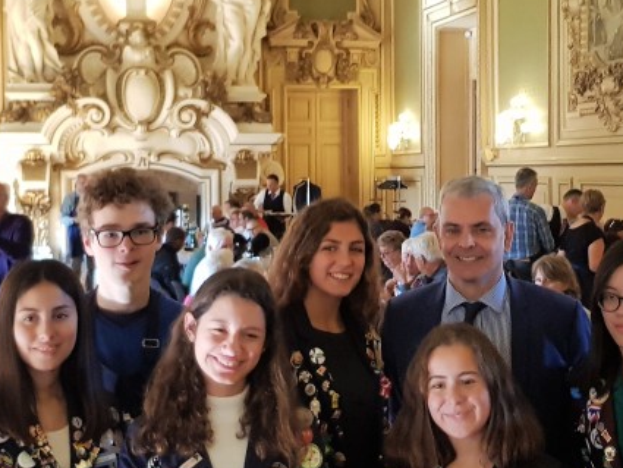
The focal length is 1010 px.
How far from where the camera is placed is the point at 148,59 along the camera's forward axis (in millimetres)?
15614

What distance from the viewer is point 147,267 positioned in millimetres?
2759

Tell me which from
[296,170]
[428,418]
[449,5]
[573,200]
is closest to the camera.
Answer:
[428,418]

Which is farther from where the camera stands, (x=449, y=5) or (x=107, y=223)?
(x=449, y=5)

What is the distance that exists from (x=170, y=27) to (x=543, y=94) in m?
6.66

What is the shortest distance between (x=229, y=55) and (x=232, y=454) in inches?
554

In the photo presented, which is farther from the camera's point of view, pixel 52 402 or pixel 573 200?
pixel 573 200

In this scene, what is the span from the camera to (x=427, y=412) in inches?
91.5

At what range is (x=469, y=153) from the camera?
1546cm

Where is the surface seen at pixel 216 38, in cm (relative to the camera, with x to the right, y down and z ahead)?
(-152, -314, 1632)

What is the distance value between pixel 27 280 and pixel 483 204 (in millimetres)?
1155

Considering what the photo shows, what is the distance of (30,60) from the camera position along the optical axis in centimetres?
1547

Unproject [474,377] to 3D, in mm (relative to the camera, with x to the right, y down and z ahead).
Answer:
(362, 318, 2247)

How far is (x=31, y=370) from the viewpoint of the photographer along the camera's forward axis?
7.93 feet

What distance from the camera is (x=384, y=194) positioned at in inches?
678

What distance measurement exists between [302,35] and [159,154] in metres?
3.30

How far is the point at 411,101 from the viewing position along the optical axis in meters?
16.4

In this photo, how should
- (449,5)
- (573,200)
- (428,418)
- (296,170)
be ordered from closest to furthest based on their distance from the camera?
(428,418)
(573,200)
(449,5)
(296,170)

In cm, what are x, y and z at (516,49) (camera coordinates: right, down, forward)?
(265, -238, 1291)

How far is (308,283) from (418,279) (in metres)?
2.79

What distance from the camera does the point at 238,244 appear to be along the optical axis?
9.25 m

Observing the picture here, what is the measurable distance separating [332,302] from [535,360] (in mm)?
564
